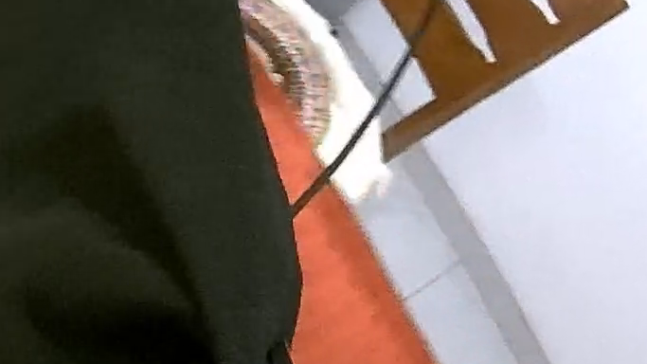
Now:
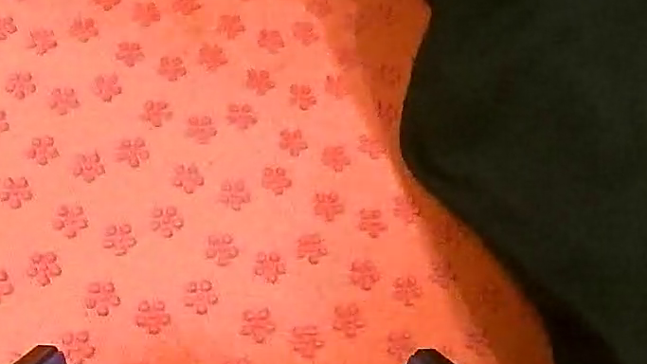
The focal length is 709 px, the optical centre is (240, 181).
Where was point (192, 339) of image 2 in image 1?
out of view
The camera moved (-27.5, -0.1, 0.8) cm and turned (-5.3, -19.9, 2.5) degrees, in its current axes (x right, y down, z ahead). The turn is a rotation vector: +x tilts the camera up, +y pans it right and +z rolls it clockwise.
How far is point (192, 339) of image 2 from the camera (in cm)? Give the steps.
In image 1: out of view, so can't triangulate
Estimated depth ≈ 22.4 cm
